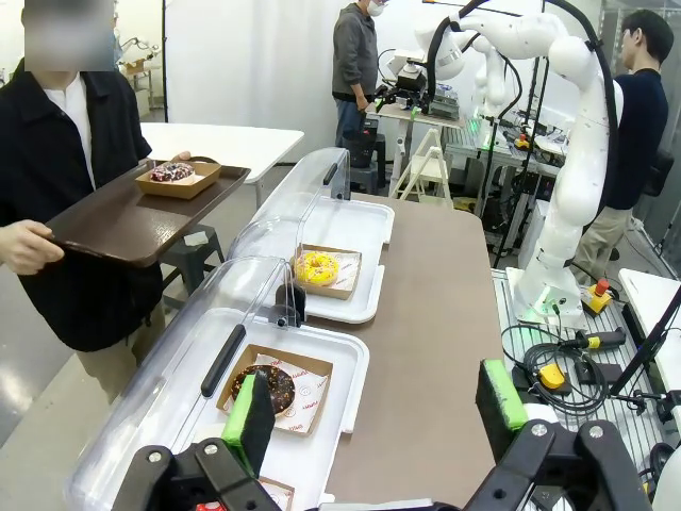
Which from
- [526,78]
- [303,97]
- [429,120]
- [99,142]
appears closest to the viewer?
[99,142]

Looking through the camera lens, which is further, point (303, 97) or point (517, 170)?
point (303, 97)

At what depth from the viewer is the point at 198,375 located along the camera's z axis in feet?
1.866

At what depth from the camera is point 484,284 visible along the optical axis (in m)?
0.820

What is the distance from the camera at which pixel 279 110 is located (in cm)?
300.2

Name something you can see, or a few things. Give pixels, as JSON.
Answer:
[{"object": "chocolate donut", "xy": [272, 385]}]

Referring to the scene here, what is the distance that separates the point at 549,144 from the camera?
2139mm

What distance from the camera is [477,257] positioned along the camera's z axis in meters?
0.908

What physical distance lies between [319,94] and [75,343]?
284.7 centimetres

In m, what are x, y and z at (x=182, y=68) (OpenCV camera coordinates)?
(-1.228, -1.506, 2.594)

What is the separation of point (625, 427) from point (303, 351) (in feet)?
2.479

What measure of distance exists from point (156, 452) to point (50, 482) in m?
1.702

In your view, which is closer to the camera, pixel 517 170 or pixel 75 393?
pixel 75 393

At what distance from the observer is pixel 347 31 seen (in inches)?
81.12

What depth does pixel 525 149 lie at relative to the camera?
228.6cm

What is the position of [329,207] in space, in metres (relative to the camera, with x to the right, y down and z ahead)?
(-0.026, -0.143, 1.021)

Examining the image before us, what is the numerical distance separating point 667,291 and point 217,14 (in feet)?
10.548

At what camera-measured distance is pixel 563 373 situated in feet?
2.571
